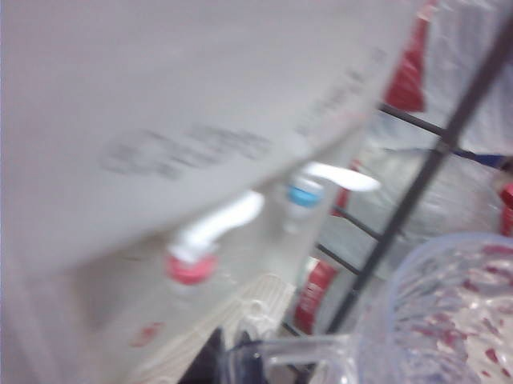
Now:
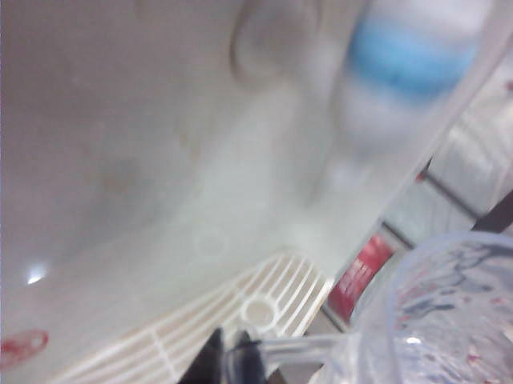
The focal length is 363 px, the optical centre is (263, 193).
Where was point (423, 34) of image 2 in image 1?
[303, 193]
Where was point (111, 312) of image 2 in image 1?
[185, 313]
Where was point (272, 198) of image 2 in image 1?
[257, 243]
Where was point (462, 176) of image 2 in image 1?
[366, 211]
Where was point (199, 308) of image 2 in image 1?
[221, 312]
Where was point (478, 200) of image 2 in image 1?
[377, 226]
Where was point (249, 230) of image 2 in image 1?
[246, 261]
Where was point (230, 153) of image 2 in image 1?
[241, 225]
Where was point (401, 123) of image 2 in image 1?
[303, 214]
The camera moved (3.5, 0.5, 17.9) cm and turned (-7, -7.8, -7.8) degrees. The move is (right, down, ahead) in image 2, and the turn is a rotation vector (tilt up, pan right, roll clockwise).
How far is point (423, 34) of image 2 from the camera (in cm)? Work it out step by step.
Match in image 1: (303, 193)
Lens distortion: small
Corrected for the turn = (303, 193) rotated by (7, 7.8, 7.8) degrees = (357, 157)
Disparity in y = 157 - 34 = 123 px
Pixels from centre = 157 - 193 = -36 px
Depth = (focal length * move down - pixels from centre * move ahead) / disparity = (363 * 0.5 - (-36) * 17.9) / 123 = (181.5 - (-644.4)) / 123 = 825.9 / 123 = 6.7 cm
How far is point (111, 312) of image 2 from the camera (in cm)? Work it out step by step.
Match in image 1: (185, 313)
Lens distortion: small
Corrected for the turn = (185, 313) rotated by (7, 7.8, 7.8) degrees = (225, 256)
Disparity in x = 225 - 111 = 114 px
Pixels from centre = 225 - 263 = -38 px
Depth = (focal length * move right - pixels from centre * move ahead) / disparity = (363 * 3.5 - (-38) * 17.9) / 114 = (1270.5 - (-680.2)) / 114 = 1950.7 / 114 = 17.1 cm
